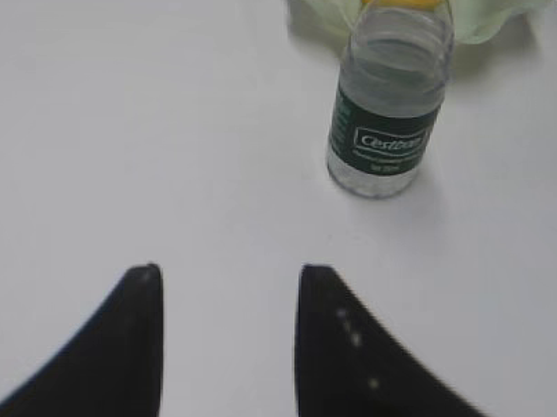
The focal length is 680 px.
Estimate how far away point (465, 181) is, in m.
0.445
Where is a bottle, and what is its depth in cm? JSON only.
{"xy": [395, 64], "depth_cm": 35.8}
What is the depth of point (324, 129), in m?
0.475
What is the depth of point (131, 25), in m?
0.552
